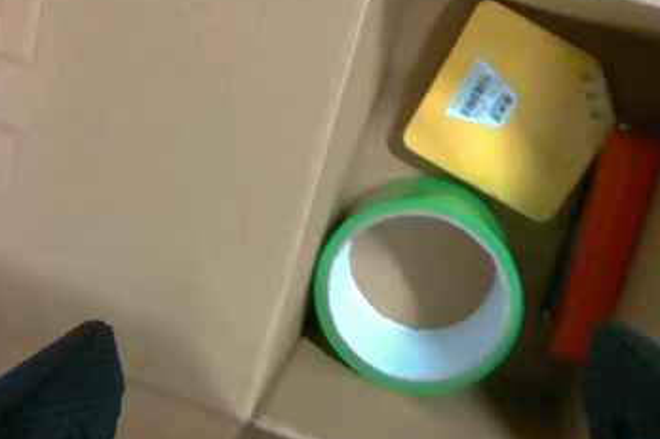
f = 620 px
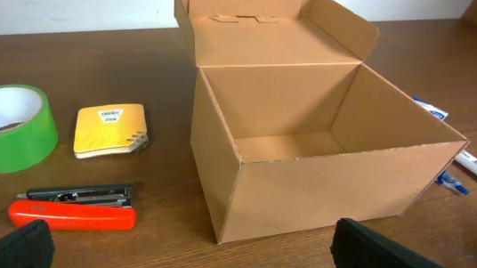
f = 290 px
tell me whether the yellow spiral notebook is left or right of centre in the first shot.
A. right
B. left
A.
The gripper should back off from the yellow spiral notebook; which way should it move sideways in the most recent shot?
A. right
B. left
A.
